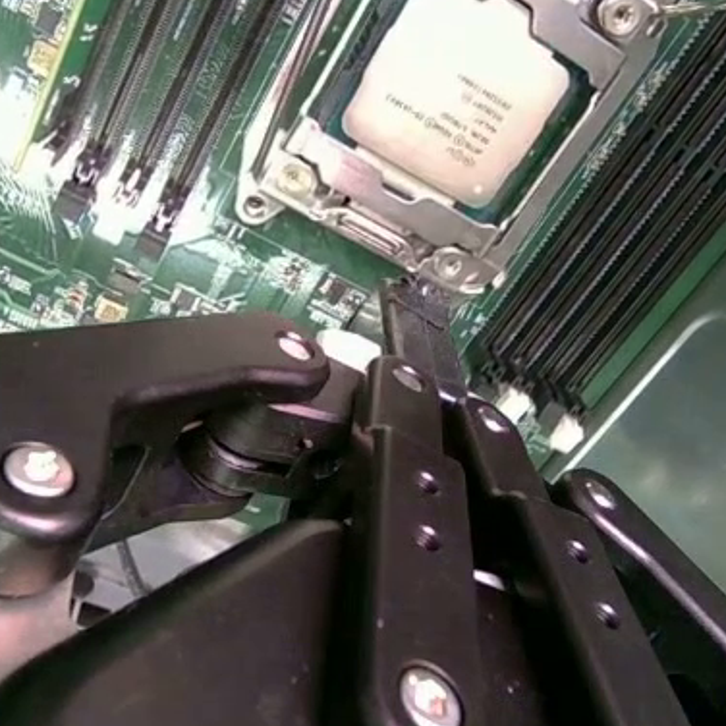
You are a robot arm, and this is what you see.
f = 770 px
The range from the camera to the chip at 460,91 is 176 mm.
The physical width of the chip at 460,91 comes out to 43 mm.
